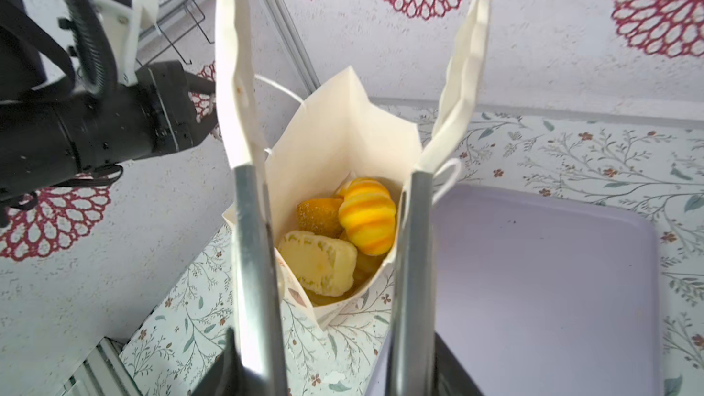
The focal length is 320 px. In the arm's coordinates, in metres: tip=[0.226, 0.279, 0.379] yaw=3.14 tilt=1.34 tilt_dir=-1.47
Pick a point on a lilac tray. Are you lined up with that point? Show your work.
Lilac tray: at (549, 288)
Where the gripper would land if it went straight down: (334, 349)
Error right in the picture: about 0.136 m
Error up in the picture: about 0.165 m
Picture right, in the arm's axes = (cos(yaw), sin(yaw)) = (cos(3.14), sin(3.14)) = (-1.000, 0.002)
Picture up, in the arm's axes = (-sin(yaw), cos(yaw)) = (-0.002, -1.000)
Move = error right * picture right + error up * picture up = 0.136 * (-1.000, 0.002) + 0.165 * (-0.002, -1.000) = (-0.136, -0.165) m
Goal = tip + move = (0.226, 0.279) + (-0.136, -0.165) = (0.090, 0.114) m
Distance to move = sqrt((-0.136)^2 + (-0.165)^2) = 0.214 m
Lined up (within 0.02 m)? 0.214 >= 0.02, so no
